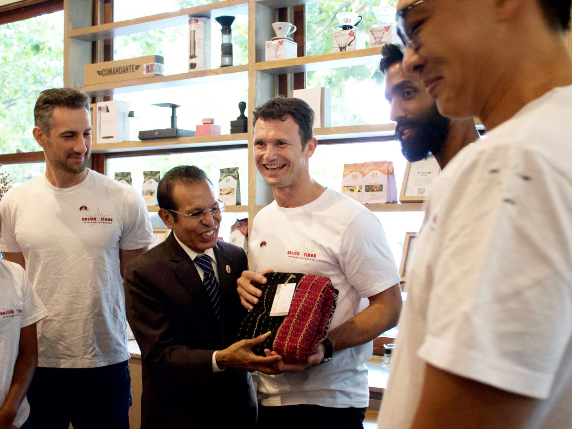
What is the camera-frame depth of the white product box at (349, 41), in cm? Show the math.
Edge pixels: (333, 40), (365, 40)
Actual size parallel to the image plane ≈ 18.8 cm
Size in the image = 365 − 333 = 32 px
Focal length ≈ 510 px
Depth = focal length × actual size / size in the image = 510 × 18.8 / 32 = 299.6 cm
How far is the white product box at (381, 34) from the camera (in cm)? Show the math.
Edge pixels: (369, 35), (391, 35)
Actual size parallel to the image plane ≈ 12.5 cm
Size in the image = 391 − 369 = 22 px
Depth = focal length × actual size / size in the image = 510 × 12.5 / 22 = 289.8 cm
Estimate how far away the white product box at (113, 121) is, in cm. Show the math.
Edge pixels: (113, 100), (113, 142)
Actual size parallel to the image plane ≈ 30.7 cm
Size in the image = 142 − 100 = 42 px
Depth = focal length × actual size / size in the image = 510 × 30.7 / 42 = 372.8 cm
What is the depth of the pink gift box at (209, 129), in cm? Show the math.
Edge pixels: (195, 130), (220, 129)
Actual size parallel to the image plane ≈ 16.8 cm
Size in the image = √((220 − 195)² + (130 − 129)²) = 25 px
Depth = focal length × actual size / size in the image = 510 × 16.8 / 25 = 342.7 cm
